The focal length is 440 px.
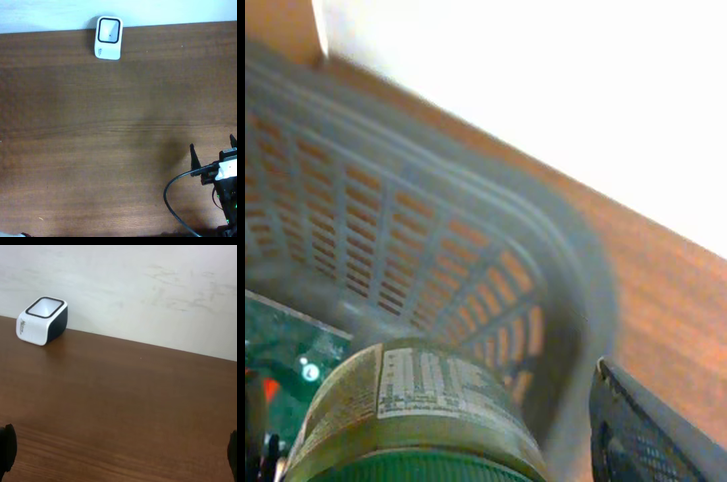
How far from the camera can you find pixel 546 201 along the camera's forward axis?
217 mm

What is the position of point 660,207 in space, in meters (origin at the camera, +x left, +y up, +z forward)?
(-0.216, 0.043, 0.583)

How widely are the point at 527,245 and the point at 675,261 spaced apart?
413mm

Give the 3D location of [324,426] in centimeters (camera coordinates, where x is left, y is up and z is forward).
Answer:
(3.1, -3.6, 7.9)

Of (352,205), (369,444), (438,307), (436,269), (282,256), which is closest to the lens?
(369,444)

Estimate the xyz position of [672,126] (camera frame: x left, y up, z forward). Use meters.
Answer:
(-0.191, 0.119, 0.483)

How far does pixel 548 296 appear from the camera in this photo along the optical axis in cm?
22.3

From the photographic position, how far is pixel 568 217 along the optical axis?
0.214 m

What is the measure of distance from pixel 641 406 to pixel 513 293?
0.177 m

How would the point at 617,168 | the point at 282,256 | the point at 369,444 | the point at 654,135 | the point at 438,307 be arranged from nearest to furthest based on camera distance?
the point at 369,444
the point at 438,307
the point at 282,256
the point at 654,135
the point at 617,168

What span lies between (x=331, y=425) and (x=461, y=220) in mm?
171

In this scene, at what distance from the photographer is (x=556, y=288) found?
0.216m

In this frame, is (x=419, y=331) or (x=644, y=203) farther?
(x=644, y=203)

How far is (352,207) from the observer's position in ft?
0.932

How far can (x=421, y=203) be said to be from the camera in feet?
0.816

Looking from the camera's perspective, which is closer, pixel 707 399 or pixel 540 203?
pixel 540 203

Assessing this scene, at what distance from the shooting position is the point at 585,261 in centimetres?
20.6

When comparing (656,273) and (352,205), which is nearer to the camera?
(352,205)

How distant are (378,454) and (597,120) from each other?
0.499 m

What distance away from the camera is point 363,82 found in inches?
23.29

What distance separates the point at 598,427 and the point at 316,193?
25.1 cm

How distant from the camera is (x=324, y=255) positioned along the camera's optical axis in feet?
1.211

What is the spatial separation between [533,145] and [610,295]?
0.417 metres
